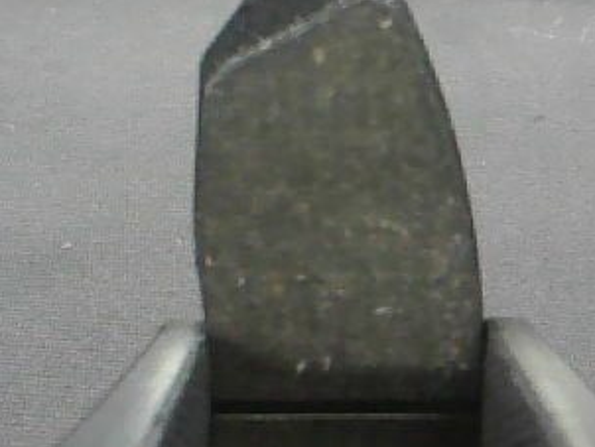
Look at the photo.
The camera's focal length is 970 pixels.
what is distance between the surface at [542, 420] and the surface at [180, 292] Looks like 36.6 centimetres.
Depth reading at the surface at [485, 406]? Approximately 11.3 centimetres.
Depth reading at the surface at [188, 38]? Somewhere near 61.3 centimetres.
